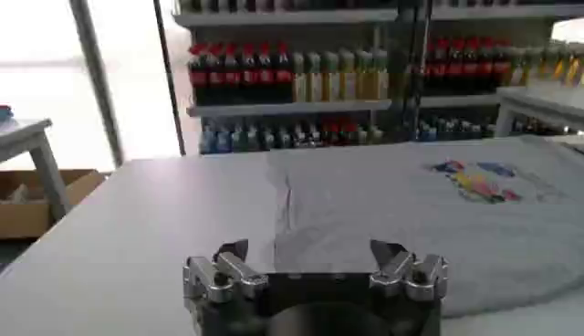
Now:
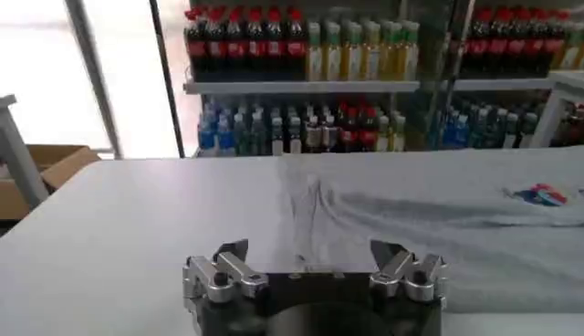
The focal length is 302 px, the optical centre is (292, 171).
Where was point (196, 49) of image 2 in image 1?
[198, 79]
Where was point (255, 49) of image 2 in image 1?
[249, 77]
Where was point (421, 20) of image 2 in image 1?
[389, 49]
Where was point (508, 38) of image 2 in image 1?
[463, 62]
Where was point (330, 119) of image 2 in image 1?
[316, 135]
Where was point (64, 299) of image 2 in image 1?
[133, 228]
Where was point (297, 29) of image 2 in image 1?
[284, 60]
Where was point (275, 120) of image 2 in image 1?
[268, 137]
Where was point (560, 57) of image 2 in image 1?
[509, 76]
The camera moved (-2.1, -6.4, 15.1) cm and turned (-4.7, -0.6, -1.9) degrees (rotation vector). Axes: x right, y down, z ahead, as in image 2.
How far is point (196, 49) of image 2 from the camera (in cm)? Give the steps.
Match in image 1: (198, 79)
Lens distortion: small
With the camera's turn undone = (198, 79) rotated by (4.7, 0.6, 1.9) degrees = (202, 48)
Shift in x = 202 − 196 = 6 px, too small to triangulate
Depth by eye ≈ 107.0 cm
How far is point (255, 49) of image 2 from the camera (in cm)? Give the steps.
Match in image 1: (249, 77)
Lens distortion: small
With the camera's turn undone = (249, 77) rotated by (4.7, 0.6, 1.9) degrees = (255, 48)
Shift in y = 48 − 49 = -1 px, too small to triangulate
Depth by eye ≈ 107.2 cm
